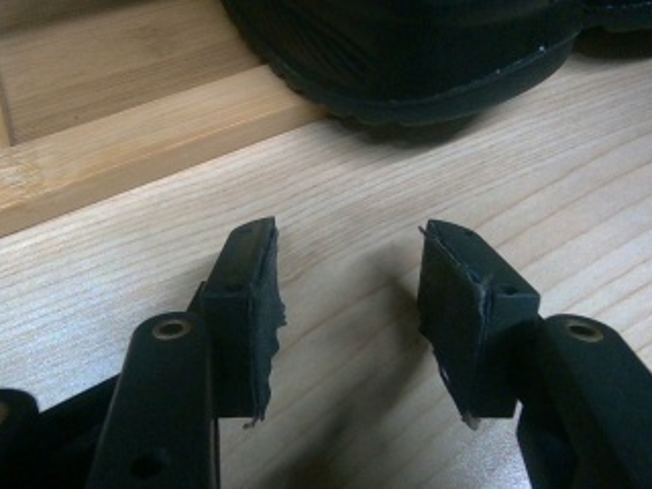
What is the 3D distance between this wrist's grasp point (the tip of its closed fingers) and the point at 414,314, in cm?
1.9

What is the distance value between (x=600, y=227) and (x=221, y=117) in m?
0.11

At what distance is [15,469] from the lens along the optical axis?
5.0 centimetres

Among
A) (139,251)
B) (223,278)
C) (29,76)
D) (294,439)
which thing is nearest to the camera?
(223,278)

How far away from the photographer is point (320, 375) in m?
0.10

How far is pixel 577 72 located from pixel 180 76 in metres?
0.14

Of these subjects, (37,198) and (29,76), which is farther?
(29,76)

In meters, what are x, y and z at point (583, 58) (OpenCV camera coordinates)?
(0.093, -0.067, 0.162)

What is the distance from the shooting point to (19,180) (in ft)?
0.36

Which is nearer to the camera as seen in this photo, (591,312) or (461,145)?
(591,312)

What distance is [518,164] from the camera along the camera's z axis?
0.445ft

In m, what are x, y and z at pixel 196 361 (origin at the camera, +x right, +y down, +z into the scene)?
(-0.018, 0.016, 0.061)

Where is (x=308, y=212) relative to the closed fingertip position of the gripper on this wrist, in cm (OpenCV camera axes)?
(-1.0, -1.6, 0.9)

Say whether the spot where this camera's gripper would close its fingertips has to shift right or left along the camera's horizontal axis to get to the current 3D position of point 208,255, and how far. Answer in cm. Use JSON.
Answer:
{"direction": "left", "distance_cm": 3.6}

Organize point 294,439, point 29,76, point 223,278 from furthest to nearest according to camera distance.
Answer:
1. point 29,76
2. point 294,439
3. point 223,278

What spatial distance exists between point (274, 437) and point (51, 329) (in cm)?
5.9

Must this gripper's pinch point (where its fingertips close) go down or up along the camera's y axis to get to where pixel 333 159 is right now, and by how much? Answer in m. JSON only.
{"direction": "up", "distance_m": 0.033}

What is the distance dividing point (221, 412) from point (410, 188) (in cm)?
8.3

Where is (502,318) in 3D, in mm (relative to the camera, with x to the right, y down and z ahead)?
(28, 12, 70)

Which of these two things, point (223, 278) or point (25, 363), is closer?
point (223, 278)

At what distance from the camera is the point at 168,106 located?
12.5 cm

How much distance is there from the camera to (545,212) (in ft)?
0.42

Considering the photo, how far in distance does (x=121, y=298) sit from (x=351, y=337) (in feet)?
0.19

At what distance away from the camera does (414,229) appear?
12.2 centimetres

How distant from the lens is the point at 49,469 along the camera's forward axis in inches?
2.28

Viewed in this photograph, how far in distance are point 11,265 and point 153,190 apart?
0.134ft

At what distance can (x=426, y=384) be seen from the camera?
0.10 meters
